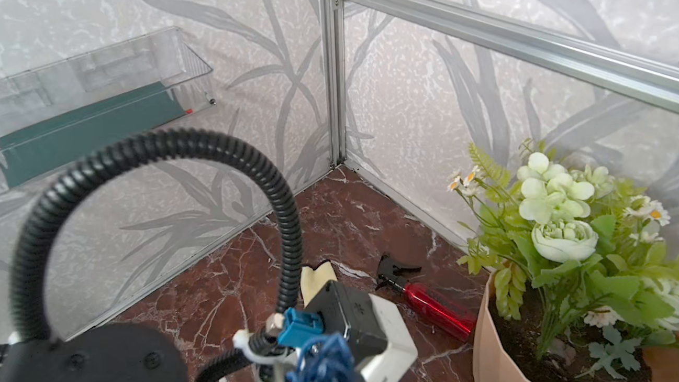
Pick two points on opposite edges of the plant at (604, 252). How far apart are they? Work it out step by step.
Real size ≈ 19.4 cm
Edges: (537, 346), (646, 196)
Size in the image = √((646 - 537)² + (346 - 196)²) = 185 px
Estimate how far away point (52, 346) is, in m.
0.134
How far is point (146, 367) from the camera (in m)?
0.138
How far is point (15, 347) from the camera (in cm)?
13.1
